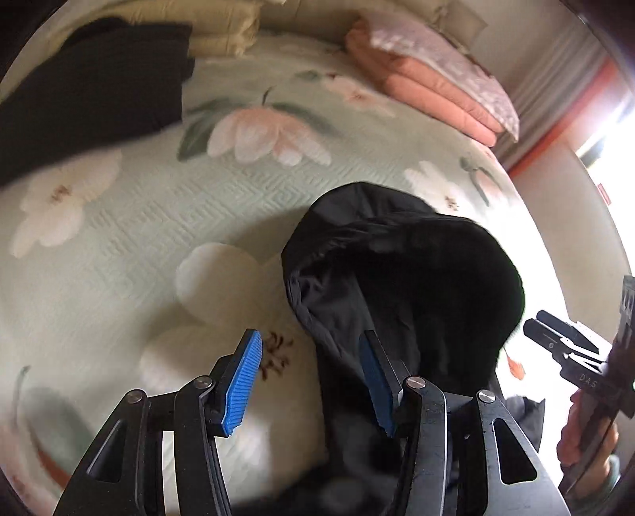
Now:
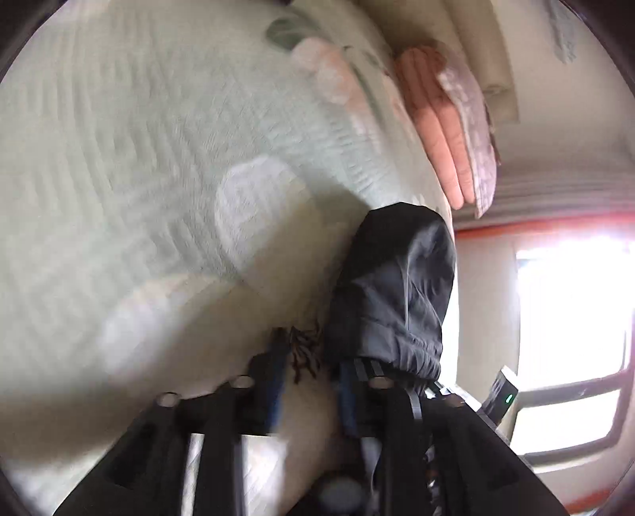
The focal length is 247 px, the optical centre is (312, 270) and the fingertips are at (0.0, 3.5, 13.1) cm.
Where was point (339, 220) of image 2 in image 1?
[276, 252]
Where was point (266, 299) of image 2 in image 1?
[220, 327]
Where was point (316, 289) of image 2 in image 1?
[265, 311]
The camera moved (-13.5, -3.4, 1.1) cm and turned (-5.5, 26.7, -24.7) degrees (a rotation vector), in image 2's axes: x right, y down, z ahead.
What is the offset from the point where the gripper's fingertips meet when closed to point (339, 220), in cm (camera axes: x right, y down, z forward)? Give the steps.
Same point in image 1: (276, 252)
Lens distortion: small
Corrected for the turn = (276, 252) rotated by (5.5, -26.7, 24.7) degrees = (162, 178)
Shift in x = 162 - 339 = -177 px
Pixels from centre = 162 - 312 = -150 px
Depth = (focal length · move right - pixels from centre · move ahead) / shift = (247 · (-13.5) - (-150) · 1.1) / (-177) = (-3334.5 - (-165)) / (-177) = -3169.5 / (-177) = 17.9 cm
Right of the camera = (x - centre x) · depth / focal length = (339 - 312) · 17.9 / 247 = 2.0 cm
Down from the camera = (y - centre y) · depth / focal length = (220 - 270) · 17.9 / 247 = -3.6 cm
From the fingertips = (right, down, depth) - fingertips = (2.0, -3.6, 17.9) - (0.0, 3.5, 13.1) = (2.0, -7.1, 4.8) cm
Between the fingers? no
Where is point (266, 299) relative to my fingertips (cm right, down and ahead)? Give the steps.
Same point in image 1: (220, 327)
Lens distortion: small
Corrected for the turn = (220, 327) rotated by (5.5, -26.7, 24.7) degrees = (33, 229)
Shift in x = 33 - 266 = -233 px
Pixels from centre = 33 - 312 = -279 px
Depth = (focal length · move right - pixels from centre · move ahead) / shift = (247 · (-13.5) - (-279) · 1.1) / (-233) = (-3334.5 - (-306.9)) / (-233) = -3027.6 / (-233) = 13.0 cm
Right of the camera = (x - centre x) · depth / focal length = (266 - 312) · 13.0 / 247 = -2.4 cm
Down from the camera = (y - centre y) · depth / focal length = (299 - 270) · 13.0 / 247 = 1.5 cm
From the fingertips = (right, down, depth) - fingertips = (-2.4, 1.5, 13.0) - (0.0, 3.5, 13.1) = (-2.4, -2.0, -0.1) cm
Between the fingers? no
